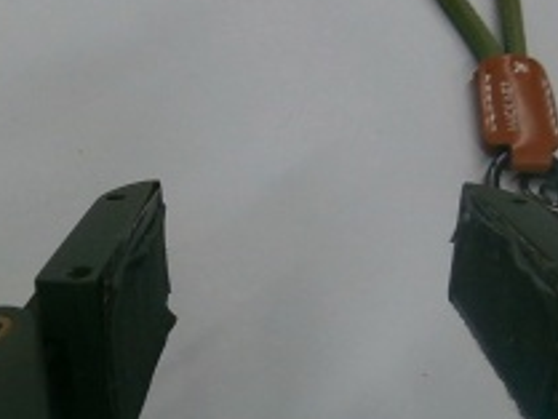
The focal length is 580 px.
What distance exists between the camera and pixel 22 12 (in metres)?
0.19

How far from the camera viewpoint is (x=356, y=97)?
0.19 m

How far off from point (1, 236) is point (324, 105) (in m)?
0.10

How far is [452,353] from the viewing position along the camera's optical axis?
0.534 feet

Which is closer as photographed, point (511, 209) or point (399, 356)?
point (511, 209)

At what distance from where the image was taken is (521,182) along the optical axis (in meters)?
0.19

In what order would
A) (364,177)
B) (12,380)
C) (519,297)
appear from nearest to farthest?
1. (12,380)
2. (519,297)
3. (364,177)

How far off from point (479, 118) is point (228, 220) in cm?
9.3

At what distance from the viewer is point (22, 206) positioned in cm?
16.1

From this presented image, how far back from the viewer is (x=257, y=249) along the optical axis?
16.7 cm

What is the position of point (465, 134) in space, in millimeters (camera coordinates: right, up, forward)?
(62, 25, 194)

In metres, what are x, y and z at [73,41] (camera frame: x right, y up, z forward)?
(-0.065, 0.053, 0.185)

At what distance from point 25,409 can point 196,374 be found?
3.65 inches

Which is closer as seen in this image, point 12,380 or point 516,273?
point 12,380

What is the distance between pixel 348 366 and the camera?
0.514 ft

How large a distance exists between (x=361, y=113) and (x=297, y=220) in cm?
4.5

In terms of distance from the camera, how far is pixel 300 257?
6.60 inches

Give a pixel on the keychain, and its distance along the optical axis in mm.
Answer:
(513, 113), 186 mm
